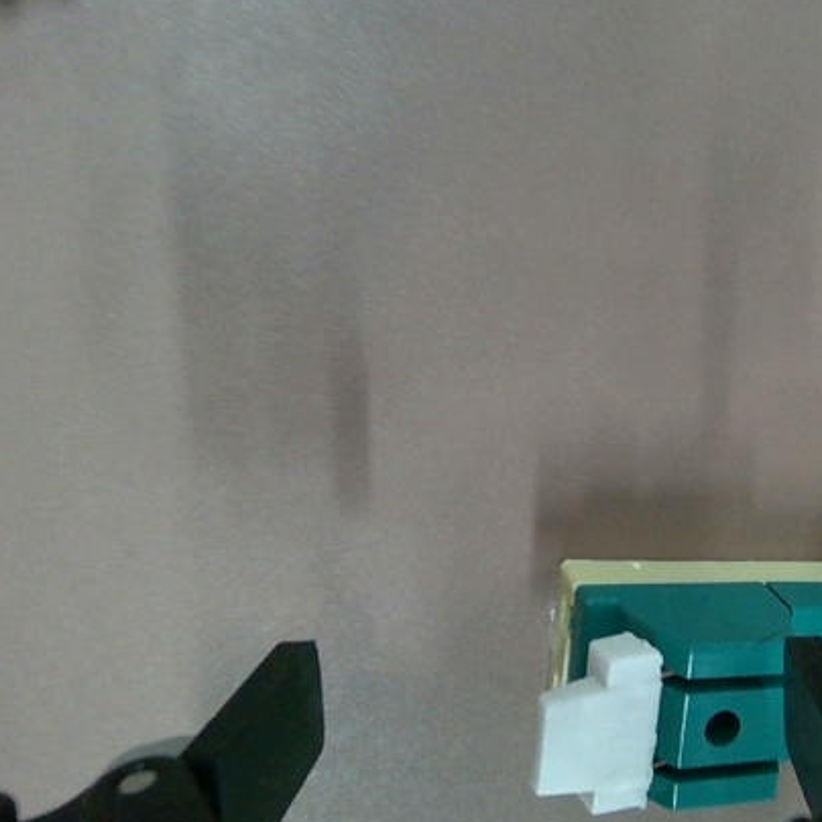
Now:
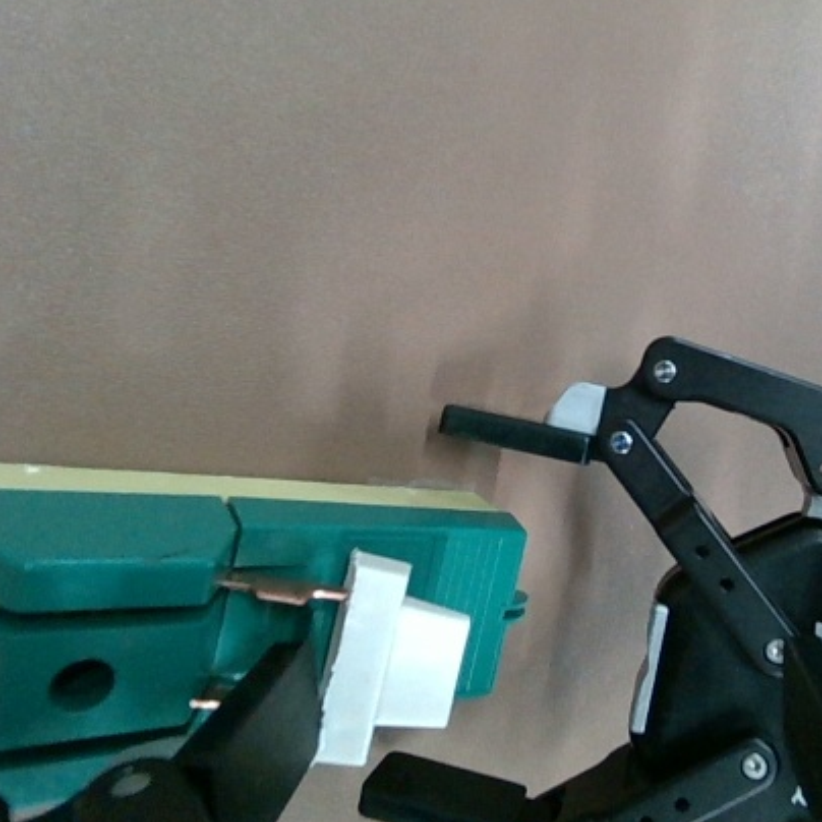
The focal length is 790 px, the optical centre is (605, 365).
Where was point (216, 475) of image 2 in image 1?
[745, 560]
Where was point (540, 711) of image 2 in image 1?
out of view
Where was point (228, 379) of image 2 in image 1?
[749, 486]
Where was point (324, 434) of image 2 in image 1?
[817, 522]
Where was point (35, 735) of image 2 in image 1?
[699, 761]
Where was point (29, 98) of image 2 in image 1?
[621, 307]
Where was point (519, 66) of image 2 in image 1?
out of view
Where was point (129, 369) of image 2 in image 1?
[686, 486]
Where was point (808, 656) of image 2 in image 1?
on the gripper
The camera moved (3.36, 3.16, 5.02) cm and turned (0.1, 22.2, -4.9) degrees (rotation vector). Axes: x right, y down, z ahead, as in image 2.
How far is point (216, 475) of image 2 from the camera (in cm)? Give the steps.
Same point in image 1: (745, 560)
Lens distortion: small
Corrected for the turn = (745, 560) rotated by (-0.1, -22.2, 4.9) degrees = (418, 562)
Parallax in x = 418 − 216 = 202 px
Pixels from centre = 418 − 605 = -187 px
Depth = (focal length × move right − pixels from centre × move ahead) ÷ parallax = (790 × 3.36 − (-187) × 5.02) ÷ 202 = (2654.4 − (-938.74)) ÷ 202 = 3593.14 ÷ 202 = 17.8 cm
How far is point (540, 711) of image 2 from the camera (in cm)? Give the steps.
Same point in image 1: out of view, so can't triangulate
Estimated depth ≈ 24.1 cm
